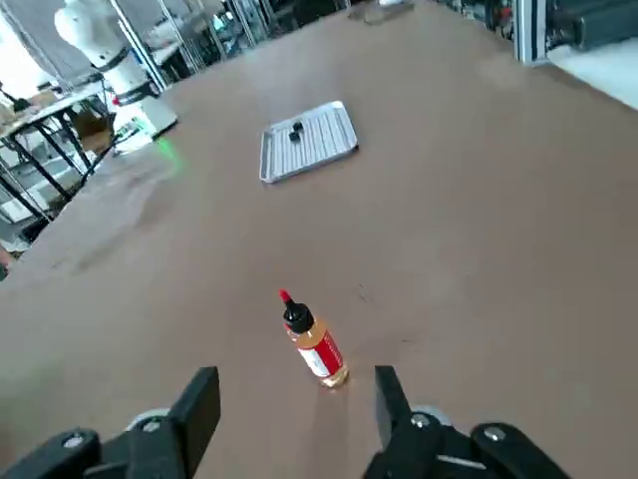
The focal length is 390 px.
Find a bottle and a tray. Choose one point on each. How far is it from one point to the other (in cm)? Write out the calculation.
Bottle: at (309, 333), depth: about 33.0 cm
Tray: at (326, 140), depth: about 78.0 cm
Gap in the image plane: about 28.4 cm
Depth gap = 78.0 - 33.0 = 45.0 cm
Total distance = sqrt(gap in the image plane^2 + depth gap^2) = sqrt(28.4^2 + 45.0^2) = 53.2 cm
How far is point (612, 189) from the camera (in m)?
0.438
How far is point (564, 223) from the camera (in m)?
0.427
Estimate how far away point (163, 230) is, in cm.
75.1
